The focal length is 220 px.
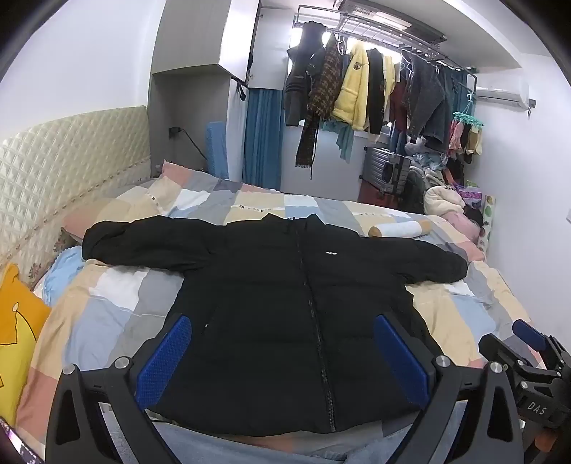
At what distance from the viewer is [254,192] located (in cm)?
116.1

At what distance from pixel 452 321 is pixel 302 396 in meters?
0.524

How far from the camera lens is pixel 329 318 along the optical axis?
1.390 ft

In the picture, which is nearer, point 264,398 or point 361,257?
point 264,398

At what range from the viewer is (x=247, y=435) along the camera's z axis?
20.9 centimetres

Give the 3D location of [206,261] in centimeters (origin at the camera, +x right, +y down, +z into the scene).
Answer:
(-21.4, 7.7, 57.0)

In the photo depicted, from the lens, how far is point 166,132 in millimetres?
1368

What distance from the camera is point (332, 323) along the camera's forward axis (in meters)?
0.413

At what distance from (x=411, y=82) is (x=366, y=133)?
990mm

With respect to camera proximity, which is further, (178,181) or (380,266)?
(178,181)

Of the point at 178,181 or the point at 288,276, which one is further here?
the point at 178,181

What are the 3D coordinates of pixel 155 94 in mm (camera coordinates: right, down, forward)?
(-859, -944, 1090)

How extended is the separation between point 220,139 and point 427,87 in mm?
1677

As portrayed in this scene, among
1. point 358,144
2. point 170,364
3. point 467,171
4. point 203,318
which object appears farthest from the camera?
point 358,144

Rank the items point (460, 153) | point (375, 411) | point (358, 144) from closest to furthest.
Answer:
point (375, 411) < point (460, 153) < point (358, 144)

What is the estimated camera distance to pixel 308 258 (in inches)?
25.07

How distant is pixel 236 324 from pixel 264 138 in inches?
86.70

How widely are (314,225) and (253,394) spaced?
1.989ft

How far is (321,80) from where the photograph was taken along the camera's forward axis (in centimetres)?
118.6

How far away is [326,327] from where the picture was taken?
1.317 feet

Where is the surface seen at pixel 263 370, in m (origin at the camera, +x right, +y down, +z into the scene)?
(-0.035, 0.222, 0.306)

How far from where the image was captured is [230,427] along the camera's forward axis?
0.691 ft

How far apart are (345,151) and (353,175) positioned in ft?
2.453
